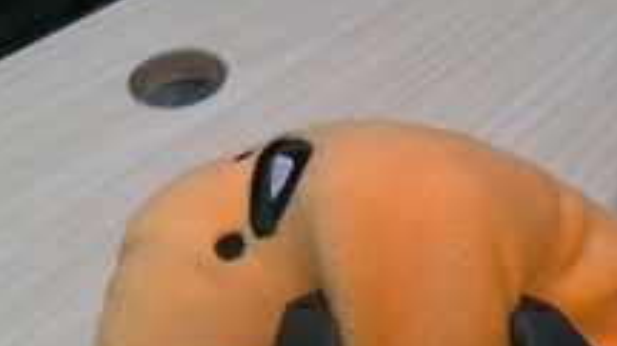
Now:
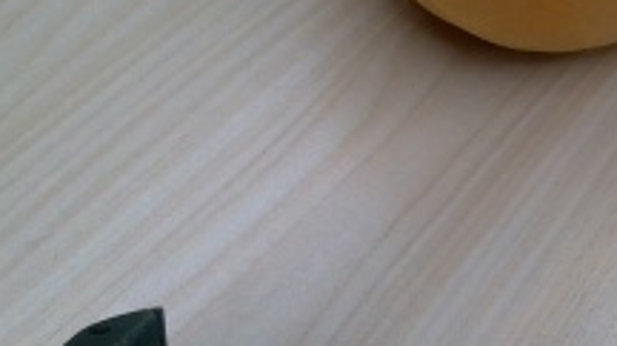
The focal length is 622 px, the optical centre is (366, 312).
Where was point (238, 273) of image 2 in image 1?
out of view
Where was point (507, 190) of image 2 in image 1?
out of view
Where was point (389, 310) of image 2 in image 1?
out of view
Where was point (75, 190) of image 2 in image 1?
out of view
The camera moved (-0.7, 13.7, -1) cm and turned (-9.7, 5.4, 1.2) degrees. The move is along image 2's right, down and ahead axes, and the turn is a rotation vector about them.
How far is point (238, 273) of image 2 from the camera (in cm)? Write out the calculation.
In image 1: out of view, so can't triangulate
Depth by eye ≈ 15.7 cm
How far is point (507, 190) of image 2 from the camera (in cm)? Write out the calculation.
In image 1: out of view, so can't triangulate
Depth by eye ≈ 17.4 cm
